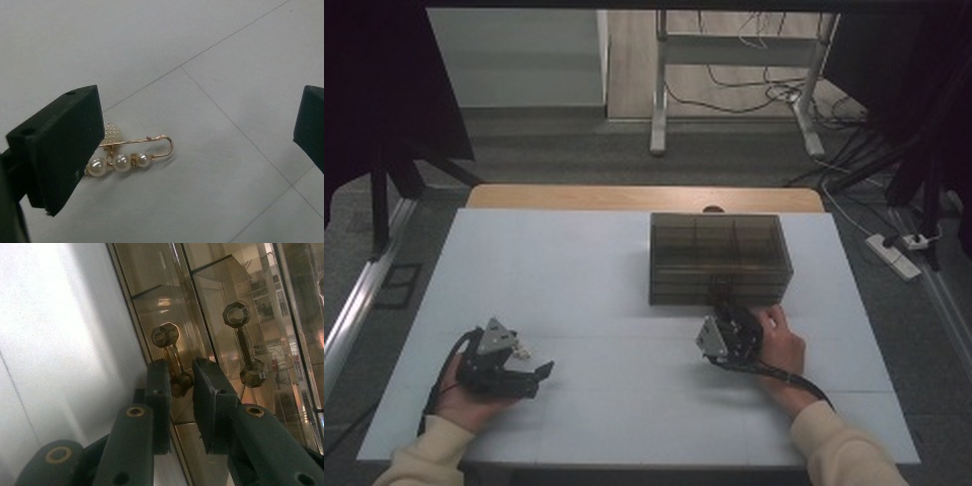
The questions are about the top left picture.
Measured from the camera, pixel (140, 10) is 17 cm away.
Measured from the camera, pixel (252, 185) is 11 cm away.
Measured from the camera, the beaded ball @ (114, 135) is 13 cm away.
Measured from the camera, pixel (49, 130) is 7 cm away.
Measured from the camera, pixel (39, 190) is 7 cm away.
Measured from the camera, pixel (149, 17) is 17 cm away.
